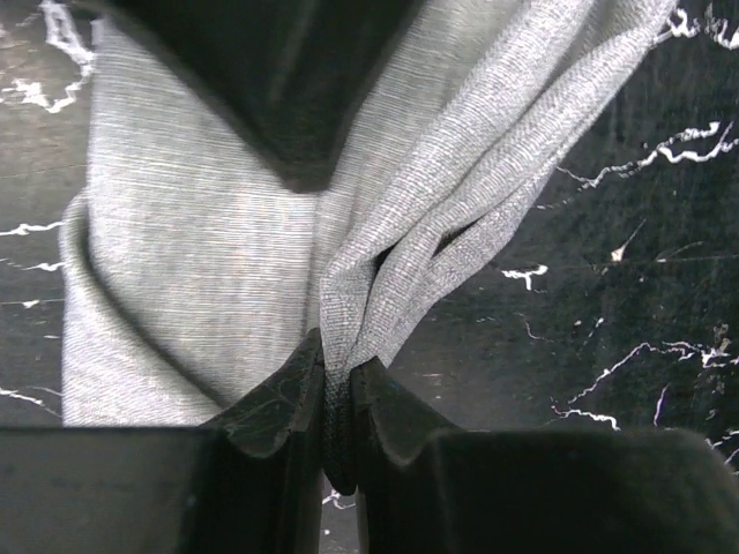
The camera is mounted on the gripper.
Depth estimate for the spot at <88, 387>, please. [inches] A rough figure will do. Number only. 6
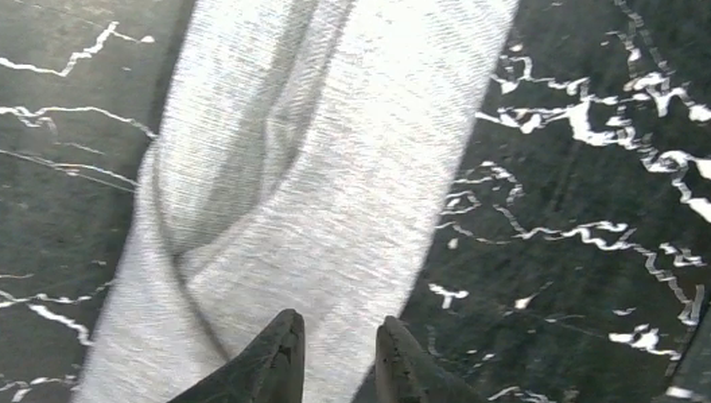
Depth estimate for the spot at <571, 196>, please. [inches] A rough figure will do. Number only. 9
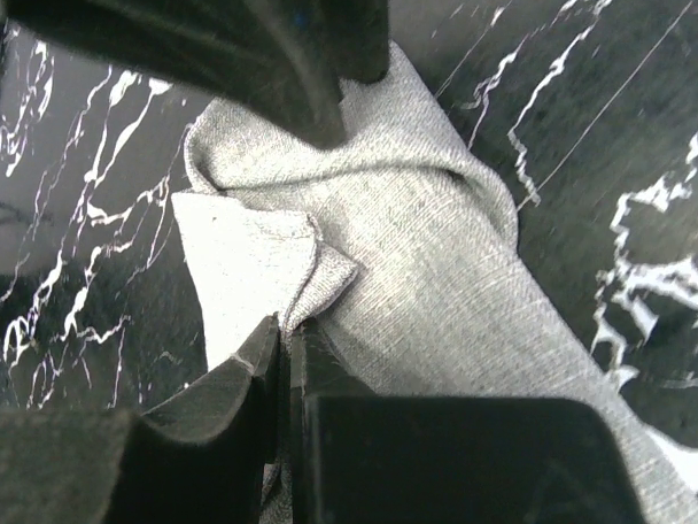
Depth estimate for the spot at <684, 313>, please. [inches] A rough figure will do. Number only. 4
